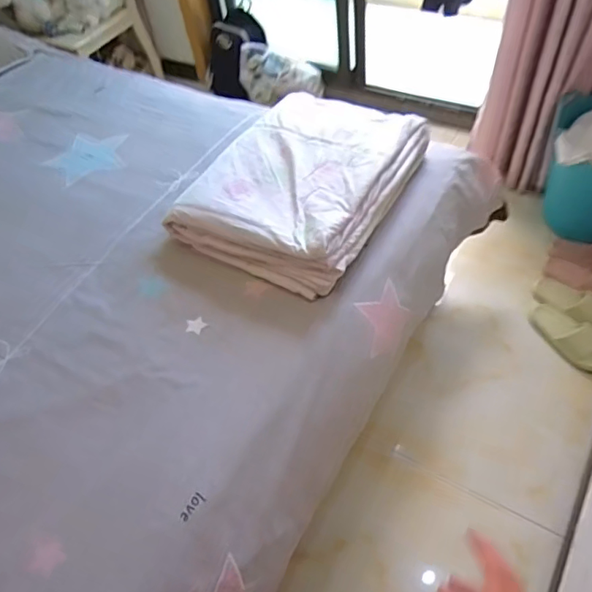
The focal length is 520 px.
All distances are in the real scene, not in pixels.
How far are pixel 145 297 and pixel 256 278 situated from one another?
25.4cm

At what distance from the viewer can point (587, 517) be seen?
110.4 cm

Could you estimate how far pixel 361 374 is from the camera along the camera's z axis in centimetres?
105.2

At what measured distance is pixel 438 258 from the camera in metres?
1.286

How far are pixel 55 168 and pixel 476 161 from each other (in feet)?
3.698

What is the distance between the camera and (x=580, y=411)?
1343 millimetres

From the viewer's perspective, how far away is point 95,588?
0.786 m

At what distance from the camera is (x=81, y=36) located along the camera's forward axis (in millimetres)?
1945

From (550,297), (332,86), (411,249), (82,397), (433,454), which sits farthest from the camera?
(332,86)

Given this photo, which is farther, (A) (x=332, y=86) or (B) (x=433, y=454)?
(A) (x=332, y=86)

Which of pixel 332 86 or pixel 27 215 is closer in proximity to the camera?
pixel 27 215

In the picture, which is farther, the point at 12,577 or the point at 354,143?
the point at 354,143

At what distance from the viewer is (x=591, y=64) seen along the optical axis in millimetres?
1455

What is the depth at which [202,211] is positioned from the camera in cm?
116.8

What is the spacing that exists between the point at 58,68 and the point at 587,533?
1974 millimetres

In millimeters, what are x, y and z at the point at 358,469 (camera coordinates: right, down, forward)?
(168, 466, 1400)

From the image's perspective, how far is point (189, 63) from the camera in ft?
7.785

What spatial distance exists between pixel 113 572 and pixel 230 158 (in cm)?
87.7

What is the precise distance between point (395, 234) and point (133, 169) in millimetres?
774

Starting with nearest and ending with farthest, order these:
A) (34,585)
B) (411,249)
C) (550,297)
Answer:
(34,585), (411,249), (550,297)

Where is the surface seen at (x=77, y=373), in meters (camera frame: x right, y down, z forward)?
(-0.437, 0.154, 1.042)

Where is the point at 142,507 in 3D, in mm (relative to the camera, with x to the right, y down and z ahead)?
(-253, 349, 861)

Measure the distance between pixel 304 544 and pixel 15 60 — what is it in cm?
176.4
